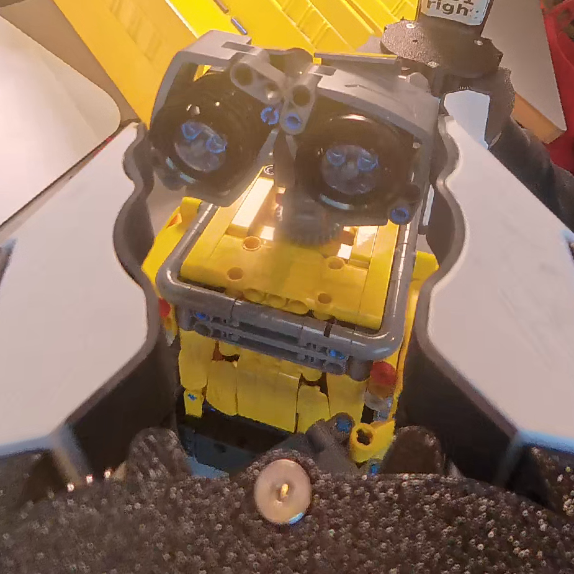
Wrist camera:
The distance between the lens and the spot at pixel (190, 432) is 0.214 m.
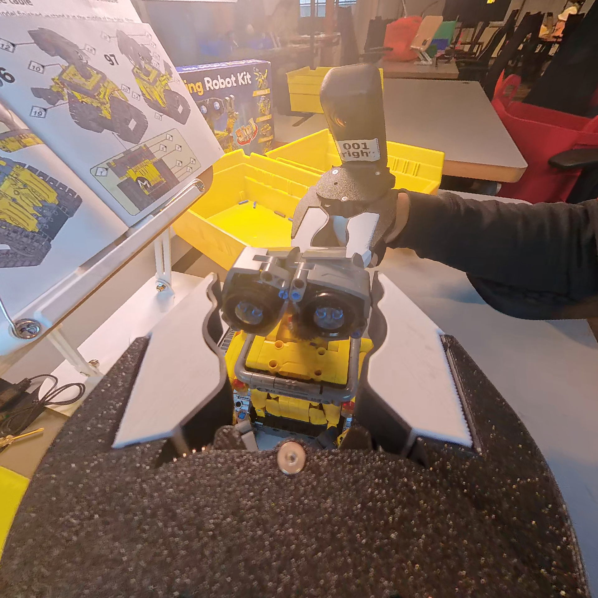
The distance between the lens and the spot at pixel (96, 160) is 0.189 m.
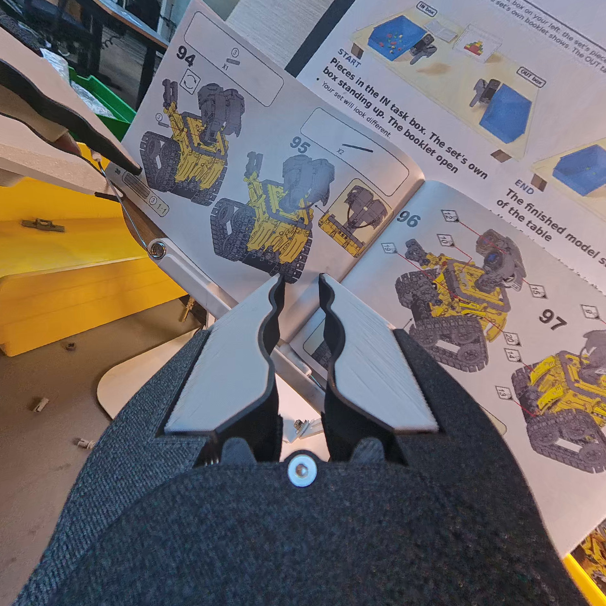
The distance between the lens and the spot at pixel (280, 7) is 0.170 m.
